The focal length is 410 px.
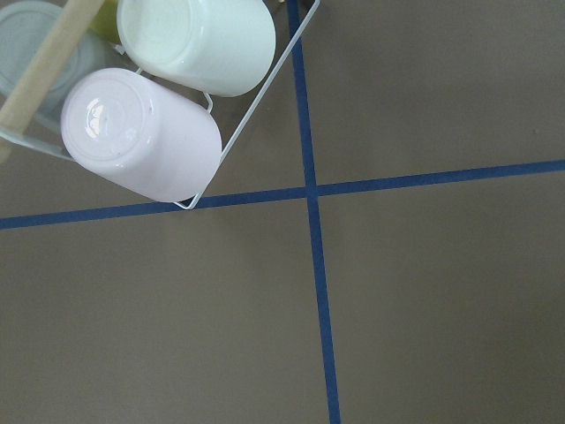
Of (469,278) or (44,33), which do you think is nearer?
(44,33)

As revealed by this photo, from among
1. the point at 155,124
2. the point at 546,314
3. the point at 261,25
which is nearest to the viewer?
the point at 155,124

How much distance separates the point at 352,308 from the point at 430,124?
0.593 ft

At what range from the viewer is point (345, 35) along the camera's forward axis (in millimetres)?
374

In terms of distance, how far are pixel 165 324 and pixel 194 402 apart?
0.249 feet

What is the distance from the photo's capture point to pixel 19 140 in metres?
0.209

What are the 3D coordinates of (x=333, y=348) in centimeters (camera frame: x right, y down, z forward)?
(4.6, 12.2, 37.3)

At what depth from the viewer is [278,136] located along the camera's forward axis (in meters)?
0.376

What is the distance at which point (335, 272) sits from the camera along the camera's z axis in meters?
0.374

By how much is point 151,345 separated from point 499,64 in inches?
16.03

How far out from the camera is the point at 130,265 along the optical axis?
1.240ft

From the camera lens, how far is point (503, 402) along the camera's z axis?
36.9cm

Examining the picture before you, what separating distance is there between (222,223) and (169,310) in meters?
0.093

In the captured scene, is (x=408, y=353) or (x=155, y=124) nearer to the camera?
(x=155, y=124)

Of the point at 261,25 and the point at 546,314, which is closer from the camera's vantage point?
the point at 261,25

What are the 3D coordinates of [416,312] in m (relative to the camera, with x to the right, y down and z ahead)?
(0.121, 0.089, 0.372)

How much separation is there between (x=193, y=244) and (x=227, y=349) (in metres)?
0.101

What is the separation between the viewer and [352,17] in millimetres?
374

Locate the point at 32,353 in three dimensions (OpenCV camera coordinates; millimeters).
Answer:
(-233, 129, 380)

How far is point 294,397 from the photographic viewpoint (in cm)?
37.4

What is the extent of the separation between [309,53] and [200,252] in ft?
0.680

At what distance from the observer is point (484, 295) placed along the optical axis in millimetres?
370

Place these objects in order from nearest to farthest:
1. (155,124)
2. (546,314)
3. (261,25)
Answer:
(155,124) → (261,25) → (546,314)
